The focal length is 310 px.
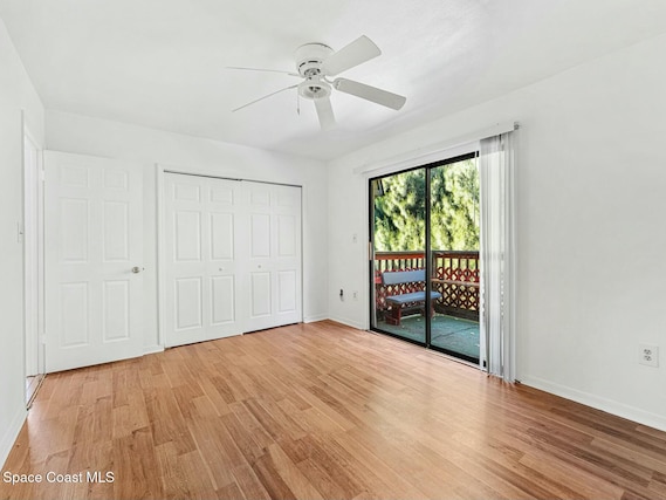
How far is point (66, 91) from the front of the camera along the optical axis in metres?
2.62

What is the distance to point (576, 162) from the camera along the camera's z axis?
2353 millimetres

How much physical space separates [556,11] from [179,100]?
111 inches

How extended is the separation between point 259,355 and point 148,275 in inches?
60.2

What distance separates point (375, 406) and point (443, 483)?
2.50 feet

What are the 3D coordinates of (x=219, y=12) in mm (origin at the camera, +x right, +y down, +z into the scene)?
(-631, -1317, 1733)

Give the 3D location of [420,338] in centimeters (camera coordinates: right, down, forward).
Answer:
(105, 106, 376)

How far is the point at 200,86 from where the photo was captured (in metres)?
2.54

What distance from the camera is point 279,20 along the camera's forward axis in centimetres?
179

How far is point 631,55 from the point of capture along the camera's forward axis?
209cm

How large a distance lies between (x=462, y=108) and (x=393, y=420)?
9.12 feet

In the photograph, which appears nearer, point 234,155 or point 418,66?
point 418,66

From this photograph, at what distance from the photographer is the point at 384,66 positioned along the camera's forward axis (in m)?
2.27

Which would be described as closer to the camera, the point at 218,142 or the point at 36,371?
the point at 36,371

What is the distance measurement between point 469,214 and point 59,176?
13.4 ft

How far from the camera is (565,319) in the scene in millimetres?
2418

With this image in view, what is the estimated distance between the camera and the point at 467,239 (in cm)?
350

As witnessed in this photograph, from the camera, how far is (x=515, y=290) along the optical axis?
2.66m

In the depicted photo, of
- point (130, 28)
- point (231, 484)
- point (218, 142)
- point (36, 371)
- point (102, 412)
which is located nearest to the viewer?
point (231, 484)

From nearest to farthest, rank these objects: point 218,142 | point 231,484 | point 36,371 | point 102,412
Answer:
point 231,484 → point 102,412 → point 36,371 → point 218,142

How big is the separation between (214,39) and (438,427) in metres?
2.84

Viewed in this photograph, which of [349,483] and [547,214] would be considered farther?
[547,214]

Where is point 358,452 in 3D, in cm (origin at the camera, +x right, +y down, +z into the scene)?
(14, 115, 178)
